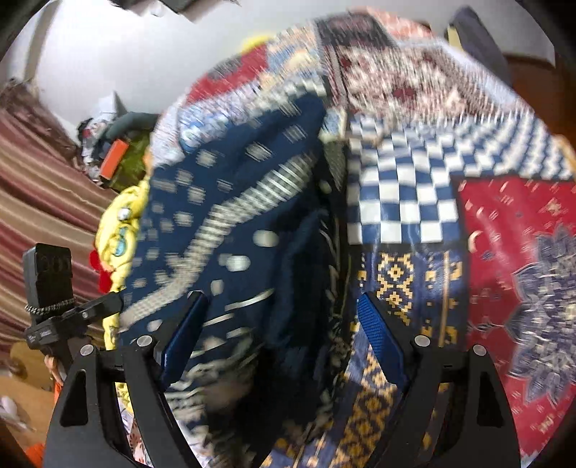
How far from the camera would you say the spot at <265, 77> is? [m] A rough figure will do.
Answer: 0.36 metres
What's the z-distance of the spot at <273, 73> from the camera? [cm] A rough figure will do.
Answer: 32 centimetres
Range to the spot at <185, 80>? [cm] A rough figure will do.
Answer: 103 centimetres
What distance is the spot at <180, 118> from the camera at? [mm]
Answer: 433 millimetres
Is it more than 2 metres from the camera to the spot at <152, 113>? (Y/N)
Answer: N
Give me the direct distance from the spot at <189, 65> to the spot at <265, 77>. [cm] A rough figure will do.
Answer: 105 centimetres
